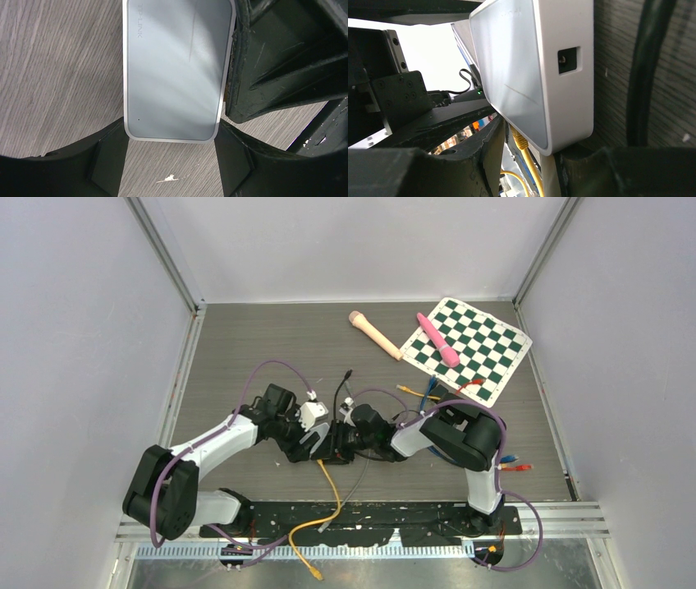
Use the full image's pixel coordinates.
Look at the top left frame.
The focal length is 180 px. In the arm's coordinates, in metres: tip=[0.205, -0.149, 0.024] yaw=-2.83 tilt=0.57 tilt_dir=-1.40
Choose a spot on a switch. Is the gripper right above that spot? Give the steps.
Switch: at (176, 70)
Where the gripper would land: (170, 120)
Error right in the image ≈ 0.003 m
Error up in the image ≈ 0.045 m
Image right, in the arm's axes = (cos(yaw), sin(yaw)) = (cos(-2.83), sin(-2.83)) = (-0.952, -0.307)
Image up, in the arm's axes = (-sin(yaw), cos(yaw)) = (0.307, -0.952)
Move = error right * image right + error up * image up = 0.003 * (-0.952, -0.307) + 0.045 * (0.307, -0.952) = (0.011, -0.044) m
New position = tip + move = (0.205, -0.149) + (0.011, -0.044) = (0.216, -0.193) m
Distance to move = sqrt(0.011^2 + (-0.044)^2) = 0.045 m
Lined up (within 0.02 m)? 0.045 >= 0.02, so no
